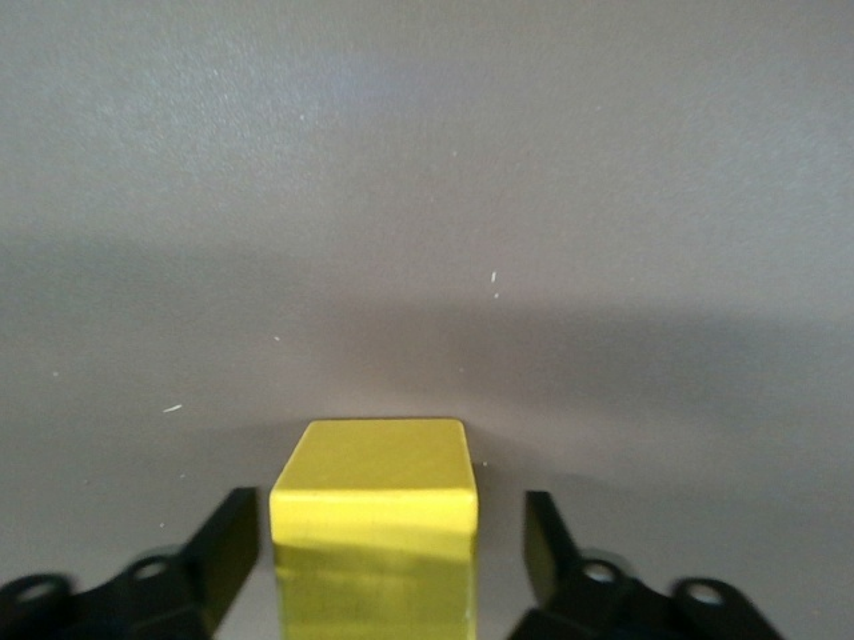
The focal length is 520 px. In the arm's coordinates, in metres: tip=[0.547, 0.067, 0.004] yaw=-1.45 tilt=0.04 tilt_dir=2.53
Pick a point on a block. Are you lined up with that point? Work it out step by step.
Block: at (376, 514)
Spot straight below the gripper: (396, 509)
Gap right in the image ≈ -0.002 m
Gap up in the image ≈ 0.019 m
Image right, in the arm's axes = (cos(yaw), sin(yaw)) = (cos(-1.45), sin(-1.45)) = (0.121, -0.993)
Image up, in the arm's axes = (-sin(yaw), cos(yaw)) = (0.993, 0.121)
Move = gap right · image right + gap up · image up = -0.002 · (0.121, -0.993) + 0.019 · (0.993, 0.121) = (0.019, 0.004) m
New position = tip + move = (0.547, 0.067) + (0.019, 0.004) = (0.566, 0.071) m
Distance to move = √(0.019² + 0.004²) = 0.019 m
Lined up (within 0.02 m)? 0.019 < 0.02, so yes
